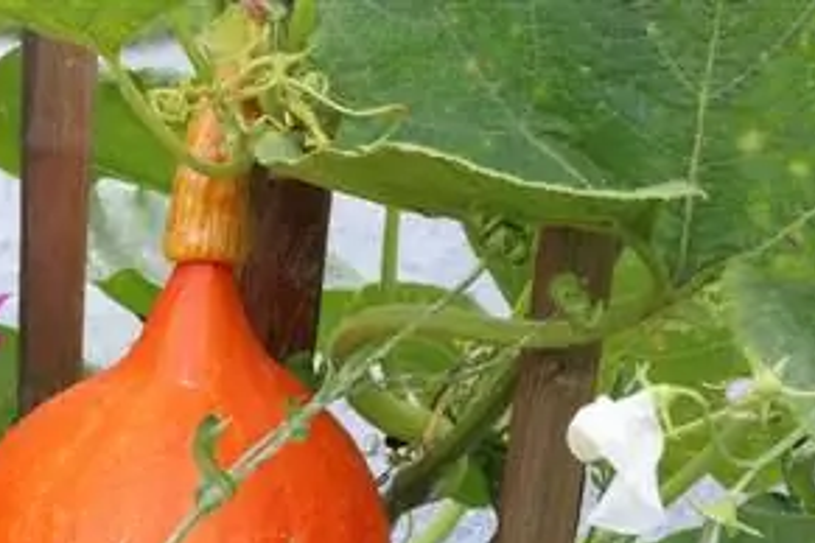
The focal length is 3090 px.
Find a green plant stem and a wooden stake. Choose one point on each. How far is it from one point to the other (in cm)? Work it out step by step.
Green plant stem: pixel (205, 510), depth ≈ 110.5 cm
Wooden stake: pixel (54, 214), depth ≈ 140.5 cm
Offset in the image plane ≈ 14.4 cm
Depth offset = 140.5 − 110.5 = 30.0 cm
Straight-line distance = √(offset in the image plane² + depth offset²) = √(14.4² + 30.0²) = 33.3 cm
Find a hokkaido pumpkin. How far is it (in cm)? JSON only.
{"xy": [141, 485], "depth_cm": 118.1}
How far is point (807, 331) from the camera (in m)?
1.082
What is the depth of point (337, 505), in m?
1.207
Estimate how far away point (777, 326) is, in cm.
107.7
